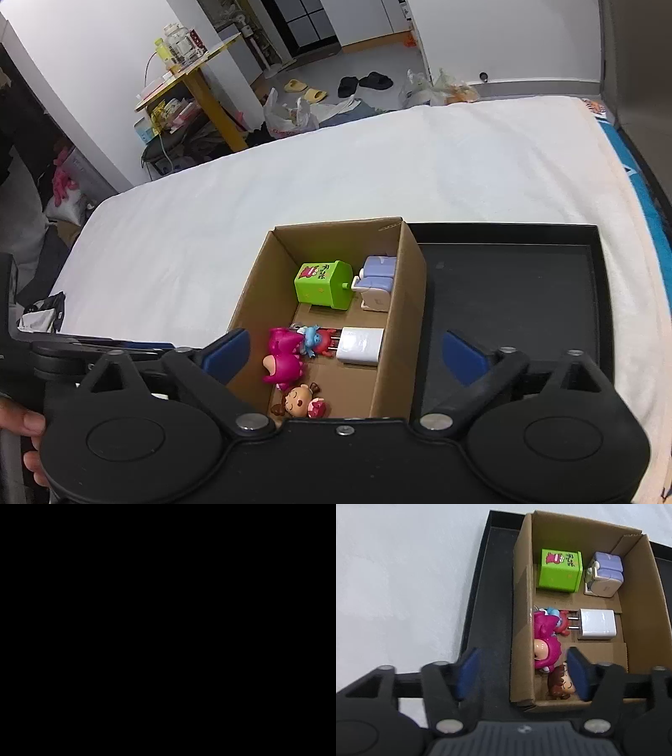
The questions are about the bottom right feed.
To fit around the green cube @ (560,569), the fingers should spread 5cm.
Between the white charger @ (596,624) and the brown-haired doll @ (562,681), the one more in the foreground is the brown-haired doll.
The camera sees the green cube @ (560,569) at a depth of 29cm.
